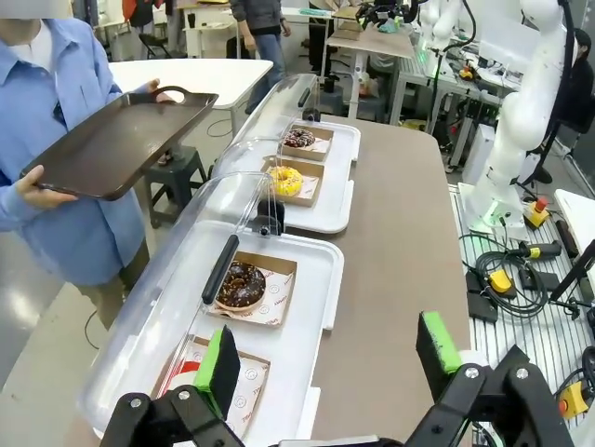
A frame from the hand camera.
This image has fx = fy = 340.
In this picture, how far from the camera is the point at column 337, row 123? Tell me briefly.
The distance from the camera to the point at column 337, row 123 is 1.146 meters.
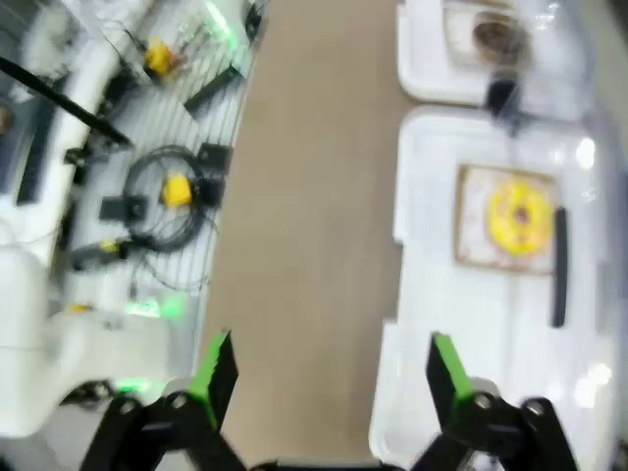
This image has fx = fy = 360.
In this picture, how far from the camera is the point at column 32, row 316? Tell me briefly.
The distance from the camera to the point at column 32, row 316 is 0.344 meters.
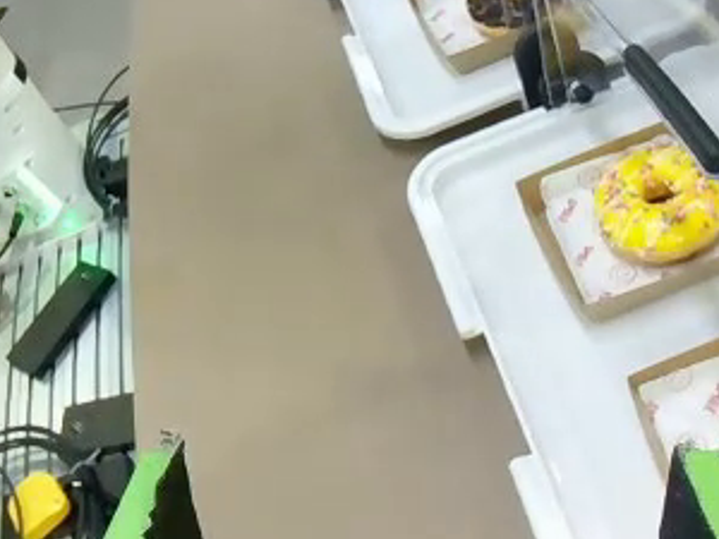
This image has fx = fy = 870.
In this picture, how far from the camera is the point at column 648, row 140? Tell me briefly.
The distance from the camera to the point at column 648, row 140 is 0.610 meters.
